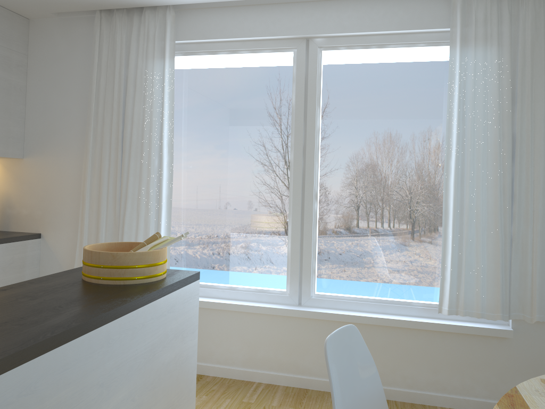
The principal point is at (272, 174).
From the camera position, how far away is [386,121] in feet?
10.7

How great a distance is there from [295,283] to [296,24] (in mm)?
1846

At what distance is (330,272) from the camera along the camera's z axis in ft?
10.9

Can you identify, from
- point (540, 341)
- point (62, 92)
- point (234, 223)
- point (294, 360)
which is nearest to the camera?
point (540, 341)

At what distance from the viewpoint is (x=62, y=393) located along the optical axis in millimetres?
1377

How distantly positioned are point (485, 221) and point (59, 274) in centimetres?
243

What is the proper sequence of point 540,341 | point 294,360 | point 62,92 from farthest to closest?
point 62,92
point 294,360
point 540,341

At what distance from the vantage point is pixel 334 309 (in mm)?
3287

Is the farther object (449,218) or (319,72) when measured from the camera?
(319,72)

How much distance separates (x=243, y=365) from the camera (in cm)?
337

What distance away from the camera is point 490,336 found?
2.99 m

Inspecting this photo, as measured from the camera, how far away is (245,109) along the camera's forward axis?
3.52 meters

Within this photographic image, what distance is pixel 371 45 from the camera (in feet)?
10.8

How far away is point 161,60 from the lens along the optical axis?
356 centimetres

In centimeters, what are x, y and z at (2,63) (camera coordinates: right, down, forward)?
(-208, -86, 363)

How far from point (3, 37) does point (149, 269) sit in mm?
2635

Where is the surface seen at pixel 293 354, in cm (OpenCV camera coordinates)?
(15, 126, 329)

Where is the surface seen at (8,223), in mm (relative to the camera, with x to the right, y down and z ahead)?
(-2172, 400, 3880)

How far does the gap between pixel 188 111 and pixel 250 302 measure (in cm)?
151

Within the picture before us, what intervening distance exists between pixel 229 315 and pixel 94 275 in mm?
1557

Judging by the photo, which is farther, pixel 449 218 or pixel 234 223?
pixel 234 223

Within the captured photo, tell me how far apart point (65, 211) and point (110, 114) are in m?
0.87
